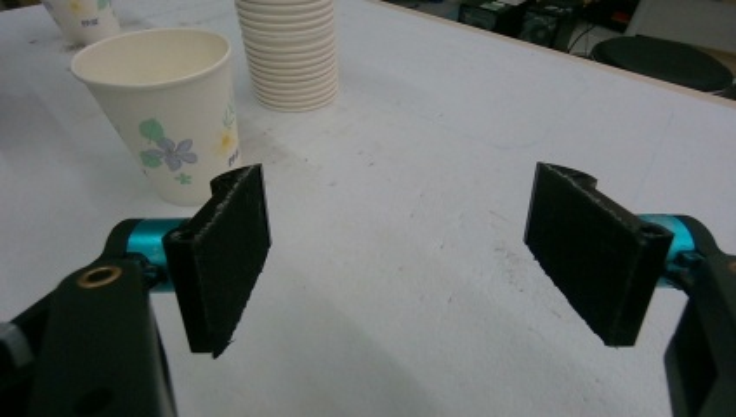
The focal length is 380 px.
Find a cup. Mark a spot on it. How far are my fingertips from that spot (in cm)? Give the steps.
Where the fingertips would meet: at (397, 230), depth ≈ 11.2 cm
Cup: at (141, 68), depth ≈ 21.6 cm
Ahead = object depth − fingertip depth = 21.6 − 11.2 = 10.4 cm
Right of the fingertips ≈ -13.9 cm
Down from the fingertips ≈ -8.7 cm
Distance = √(ahead² + right² + down²) = √(10.4² + (-13.9)² + (-8.7)²) = 19.4 cm
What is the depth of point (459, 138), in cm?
28.1
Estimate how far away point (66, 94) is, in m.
0.315
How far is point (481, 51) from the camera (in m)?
0.403
